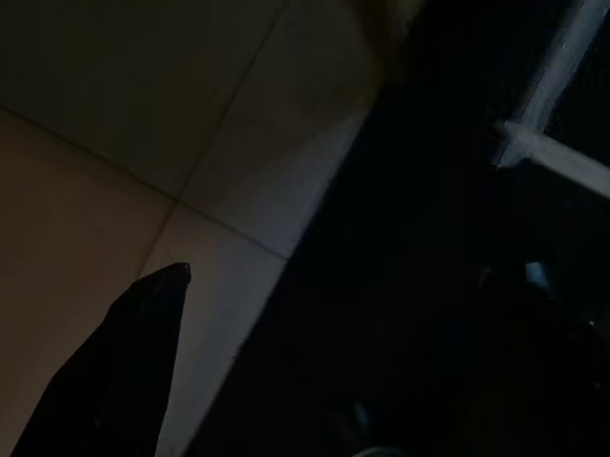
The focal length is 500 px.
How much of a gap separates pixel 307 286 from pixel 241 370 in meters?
0.132

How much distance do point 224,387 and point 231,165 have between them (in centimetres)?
28.1

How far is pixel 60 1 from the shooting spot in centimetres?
81.1

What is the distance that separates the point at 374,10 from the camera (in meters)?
0.442

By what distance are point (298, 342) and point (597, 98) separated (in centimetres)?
47.6

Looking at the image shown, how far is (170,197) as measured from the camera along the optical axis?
0.652 m

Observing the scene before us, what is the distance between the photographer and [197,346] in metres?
0.622

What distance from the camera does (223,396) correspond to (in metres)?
0.613

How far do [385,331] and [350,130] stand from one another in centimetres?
25.7

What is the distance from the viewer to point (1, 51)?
0.818 meters

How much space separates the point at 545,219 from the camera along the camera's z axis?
0.614 meters

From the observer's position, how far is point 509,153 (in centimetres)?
62.0

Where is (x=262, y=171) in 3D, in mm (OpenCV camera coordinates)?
(-55, -74, 646)

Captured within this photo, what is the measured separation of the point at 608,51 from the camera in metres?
0.621

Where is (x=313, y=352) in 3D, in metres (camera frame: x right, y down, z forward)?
(0.011, 0.153, 0.616)

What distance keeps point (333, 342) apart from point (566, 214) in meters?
0.326

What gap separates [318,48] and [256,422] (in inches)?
19.03

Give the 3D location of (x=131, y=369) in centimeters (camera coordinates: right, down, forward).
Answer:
(-2.7, 2.2, 7.8)
